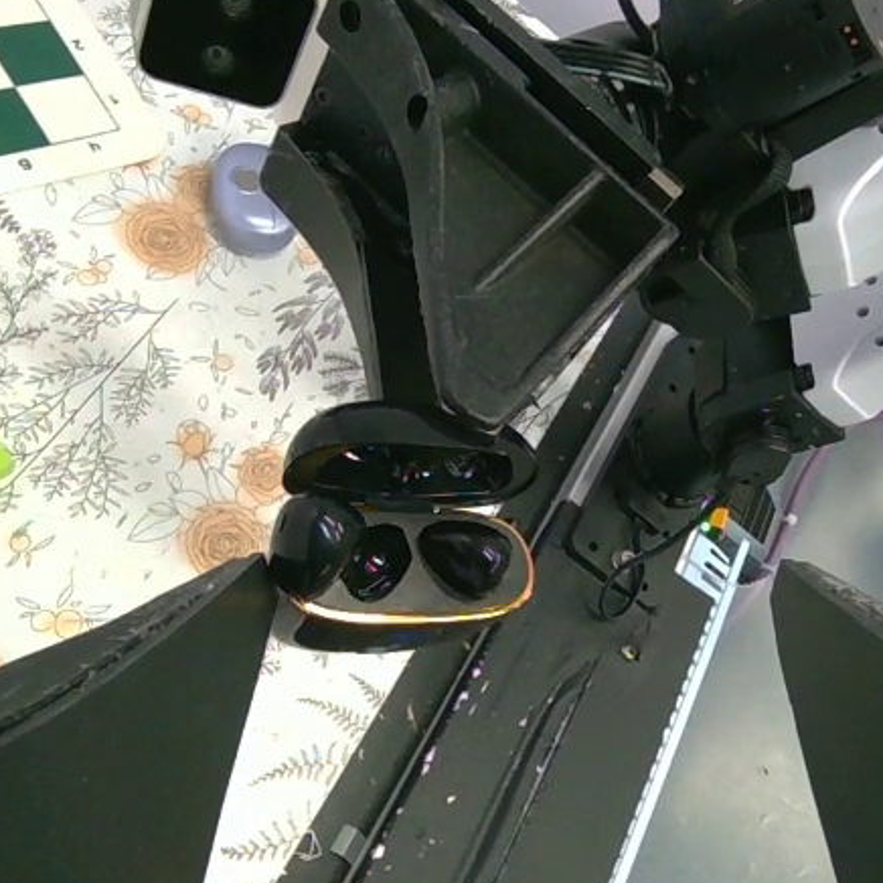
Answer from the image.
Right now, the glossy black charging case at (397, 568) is 2.3 cm from the gripper tips.
